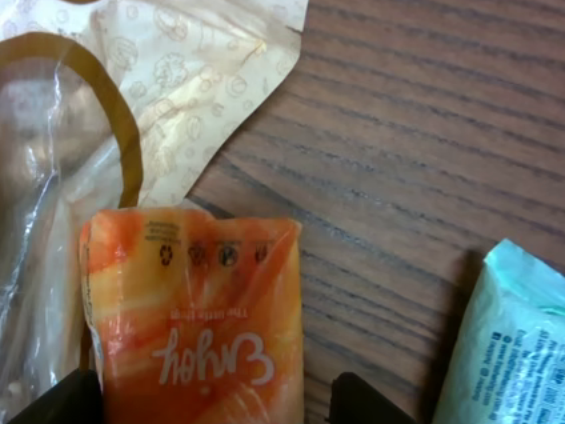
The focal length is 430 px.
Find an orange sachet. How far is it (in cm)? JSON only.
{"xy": [192, 278], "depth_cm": 8.7}
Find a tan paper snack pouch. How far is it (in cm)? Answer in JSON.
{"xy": [107, 87], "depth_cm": 9.8}
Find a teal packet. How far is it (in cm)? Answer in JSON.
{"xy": [541, 415], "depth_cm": 9.7}
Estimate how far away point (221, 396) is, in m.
0.087
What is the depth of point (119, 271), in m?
0.083
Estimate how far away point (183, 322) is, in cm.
8.6
